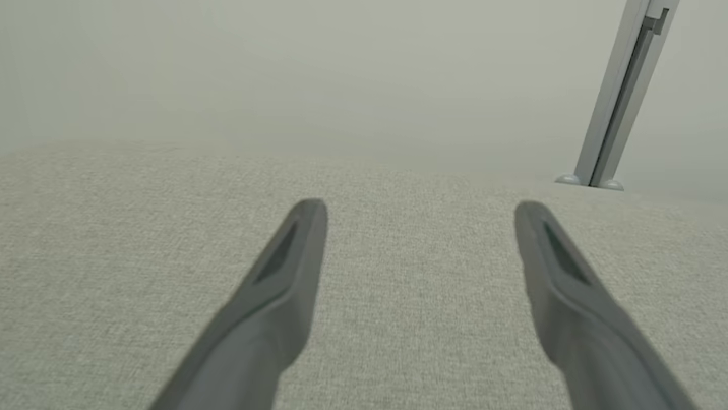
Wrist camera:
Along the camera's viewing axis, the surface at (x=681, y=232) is 378 millimeters out.
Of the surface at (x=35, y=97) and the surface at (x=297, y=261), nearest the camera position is the surface at (x=297, y=261).
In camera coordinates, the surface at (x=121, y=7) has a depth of 737 millimeters.
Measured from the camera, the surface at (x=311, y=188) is 416 millimeters away.
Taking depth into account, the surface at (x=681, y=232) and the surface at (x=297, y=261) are 396 millimeters apart.
